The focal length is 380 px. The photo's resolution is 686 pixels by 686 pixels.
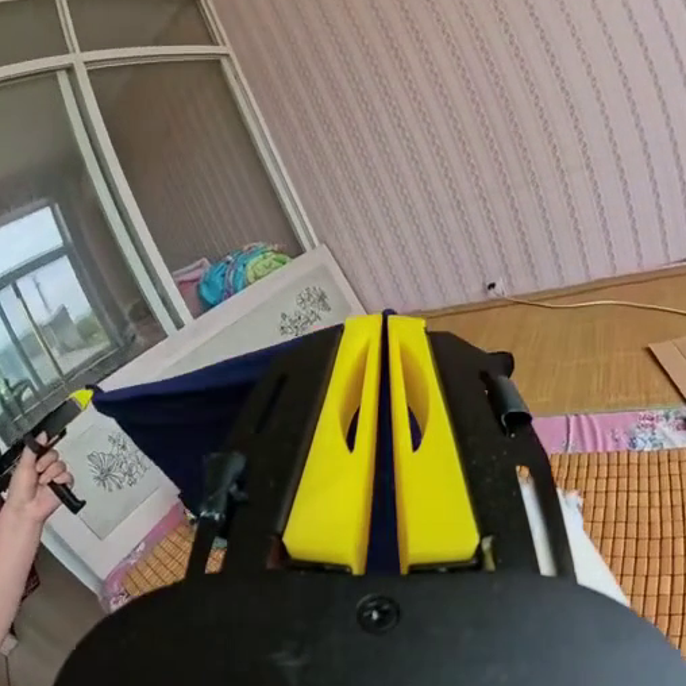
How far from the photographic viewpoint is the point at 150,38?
1326mm

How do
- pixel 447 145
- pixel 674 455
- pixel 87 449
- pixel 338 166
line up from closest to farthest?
pixel 674 455, pixel 87 449, pixel 447 145, pixel 338 166

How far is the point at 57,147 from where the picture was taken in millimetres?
1133

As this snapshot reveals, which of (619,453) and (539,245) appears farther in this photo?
(539,245)

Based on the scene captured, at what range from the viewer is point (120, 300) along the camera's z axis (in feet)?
4.492

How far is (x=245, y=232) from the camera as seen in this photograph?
185.4 centimetres

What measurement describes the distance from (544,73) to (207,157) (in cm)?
154.5

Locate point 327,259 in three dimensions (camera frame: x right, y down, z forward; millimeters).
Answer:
(-87, -440, 1991)

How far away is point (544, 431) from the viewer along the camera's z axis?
32.69 inches

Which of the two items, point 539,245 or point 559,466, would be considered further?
point 539,245

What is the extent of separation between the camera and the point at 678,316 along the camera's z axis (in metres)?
0.876

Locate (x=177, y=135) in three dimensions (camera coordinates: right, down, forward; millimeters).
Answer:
(-803, -957, 1544)

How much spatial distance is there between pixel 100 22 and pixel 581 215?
2253mm

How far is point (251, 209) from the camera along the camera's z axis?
6.123 ft

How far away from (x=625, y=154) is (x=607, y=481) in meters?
1.196

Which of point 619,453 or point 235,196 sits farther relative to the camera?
point 235,196

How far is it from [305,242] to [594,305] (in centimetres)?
146.0

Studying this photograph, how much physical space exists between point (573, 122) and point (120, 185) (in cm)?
175.7

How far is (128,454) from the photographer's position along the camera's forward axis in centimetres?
115.9

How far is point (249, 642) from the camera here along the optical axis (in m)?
0.044

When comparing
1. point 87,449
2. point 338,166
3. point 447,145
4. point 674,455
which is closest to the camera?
point 674,455

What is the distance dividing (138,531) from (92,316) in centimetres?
82.2

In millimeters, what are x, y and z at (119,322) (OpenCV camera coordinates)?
(-889, -71, 1371)
